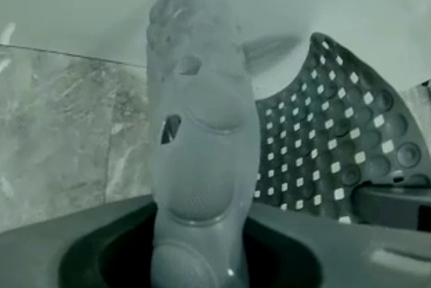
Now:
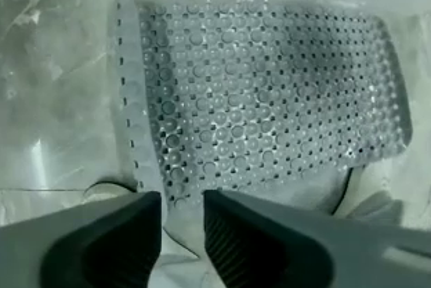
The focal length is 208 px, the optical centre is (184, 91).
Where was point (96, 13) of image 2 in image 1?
[6, 73]
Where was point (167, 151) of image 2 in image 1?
hidden
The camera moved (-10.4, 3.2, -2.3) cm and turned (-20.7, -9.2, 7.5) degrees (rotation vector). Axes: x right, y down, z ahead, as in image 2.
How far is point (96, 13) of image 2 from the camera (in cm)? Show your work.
Match in image 1: (6, 73)
Lens distortion: too large to triangulate
Depth by eye ≈ 32.4 cm
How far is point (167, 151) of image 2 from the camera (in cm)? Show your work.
Match in image 1: hidden, so can't triangulate
Depth by eye ≈ 32.9 cm
